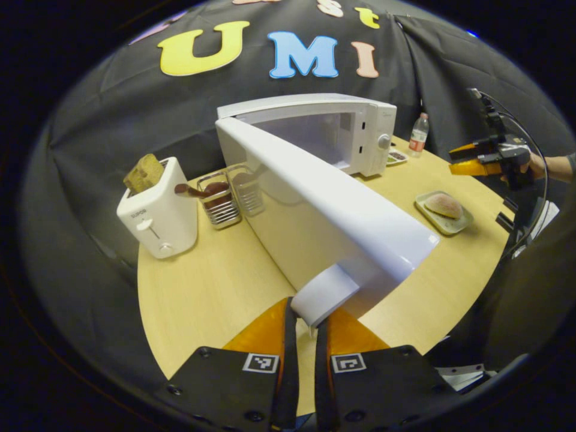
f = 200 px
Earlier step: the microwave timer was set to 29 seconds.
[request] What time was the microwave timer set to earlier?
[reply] 29 seconds
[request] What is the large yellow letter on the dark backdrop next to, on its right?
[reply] A blue letter M
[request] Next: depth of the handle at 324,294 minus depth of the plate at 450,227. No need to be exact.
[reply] around -266 millimetres
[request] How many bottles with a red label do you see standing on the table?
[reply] One
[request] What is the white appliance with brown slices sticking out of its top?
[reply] A toaster
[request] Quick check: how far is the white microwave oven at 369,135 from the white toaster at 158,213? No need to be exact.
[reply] around 527 millimetres
